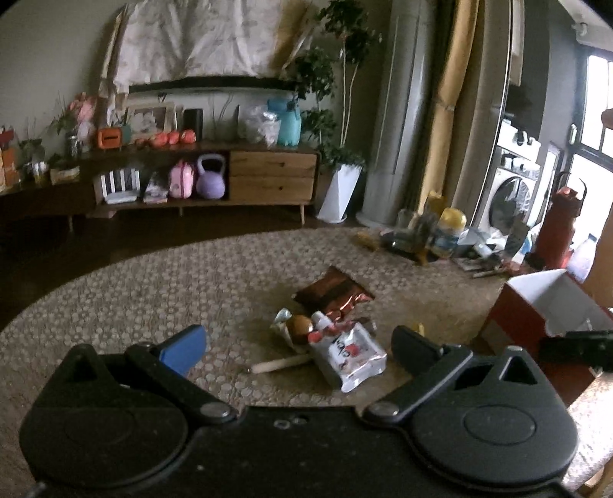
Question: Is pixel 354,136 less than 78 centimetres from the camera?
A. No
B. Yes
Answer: A.

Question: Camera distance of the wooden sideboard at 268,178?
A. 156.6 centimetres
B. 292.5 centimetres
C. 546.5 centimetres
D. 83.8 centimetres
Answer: A.

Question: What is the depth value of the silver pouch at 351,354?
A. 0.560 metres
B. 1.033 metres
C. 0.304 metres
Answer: C.

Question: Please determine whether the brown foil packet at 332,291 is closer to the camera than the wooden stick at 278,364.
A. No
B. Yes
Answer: A.

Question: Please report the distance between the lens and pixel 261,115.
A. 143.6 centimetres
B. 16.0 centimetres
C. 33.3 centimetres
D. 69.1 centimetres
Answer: A.

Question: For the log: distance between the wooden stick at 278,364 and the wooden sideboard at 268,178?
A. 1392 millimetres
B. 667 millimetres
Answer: A.

